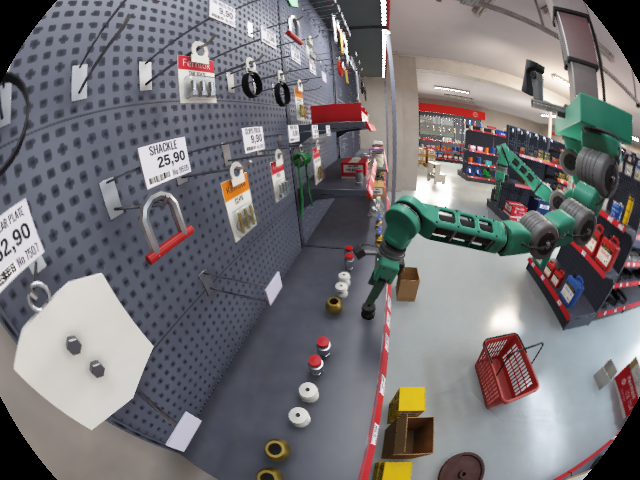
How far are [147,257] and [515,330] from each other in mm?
2029

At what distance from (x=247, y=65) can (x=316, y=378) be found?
677mm

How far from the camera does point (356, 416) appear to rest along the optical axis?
1.169ft

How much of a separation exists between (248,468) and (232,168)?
0.582 m

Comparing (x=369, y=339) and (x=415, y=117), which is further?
(x=415, y=117)

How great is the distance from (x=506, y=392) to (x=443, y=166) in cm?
794.3

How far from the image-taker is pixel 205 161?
0.397 m

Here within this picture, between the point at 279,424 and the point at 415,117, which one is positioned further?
the point at 415,117

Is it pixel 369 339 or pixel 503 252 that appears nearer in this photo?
pixel 503 252

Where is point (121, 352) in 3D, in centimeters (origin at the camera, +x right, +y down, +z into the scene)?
(-18.8, 10.6, 12.0)

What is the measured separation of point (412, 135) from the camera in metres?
3.560

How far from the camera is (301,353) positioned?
52.4 centimetres

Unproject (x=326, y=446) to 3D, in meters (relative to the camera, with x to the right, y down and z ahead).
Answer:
(0.013, 0.428, 0.298)

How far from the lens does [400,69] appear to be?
2.952 m

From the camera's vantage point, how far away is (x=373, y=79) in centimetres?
298.9

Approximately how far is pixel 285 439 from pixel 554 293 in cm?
229.7

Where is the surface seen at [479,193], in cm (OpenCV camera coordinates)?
(368.5, -107.4, 392.5)

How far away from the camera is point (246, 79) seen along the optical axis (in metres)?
0.271

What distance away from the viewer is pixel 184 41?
236mm

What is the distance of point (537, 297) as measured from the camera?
1.243 m

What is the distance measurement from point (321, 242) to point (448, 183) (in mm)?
5043

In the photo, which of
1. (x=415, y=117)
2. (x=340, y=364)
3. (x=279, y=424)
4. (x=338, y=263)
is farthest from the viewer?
(x=415, y=117)

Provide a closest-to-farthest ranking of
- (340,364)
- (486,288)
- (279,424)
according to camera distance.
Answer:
(279,424)
(340,364)
(486,288)
